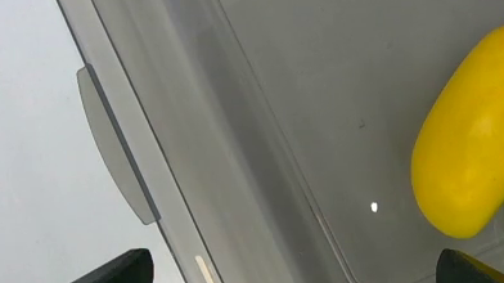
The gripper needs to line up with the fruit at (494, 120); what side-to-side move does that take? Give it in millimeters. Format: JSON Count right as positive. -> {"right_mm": 103}
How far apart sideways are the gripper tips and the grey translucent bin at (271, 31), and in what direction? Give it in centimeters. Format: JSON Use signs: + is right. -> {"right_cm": -1.5}
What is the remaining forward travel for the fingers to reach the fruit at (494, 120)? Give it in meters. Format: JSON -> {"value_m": 0.115}
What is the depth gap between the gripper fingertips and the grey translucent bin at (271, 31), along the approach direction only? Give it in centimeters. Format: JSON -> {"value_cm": 22.1}
